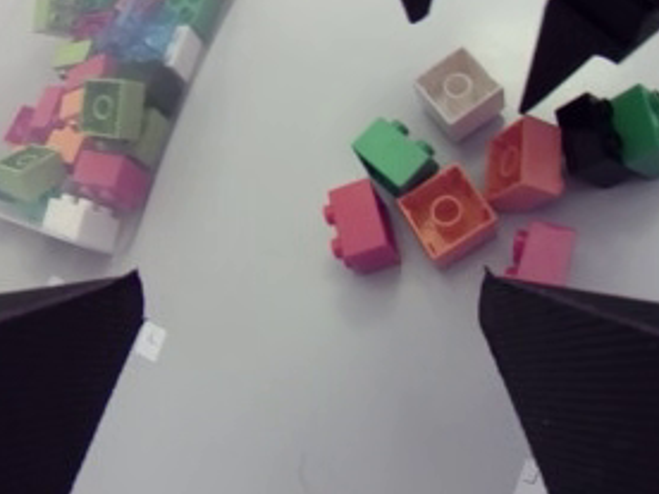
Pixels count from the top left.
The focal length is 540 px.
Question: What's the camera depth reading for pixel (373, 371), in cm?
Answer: roughly 24 centimetres

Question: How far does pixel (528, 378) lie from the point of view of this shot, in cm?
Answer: roughly 9 centimetres

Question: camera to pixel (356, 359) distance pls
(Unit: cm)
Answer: roughly 24 centimetres

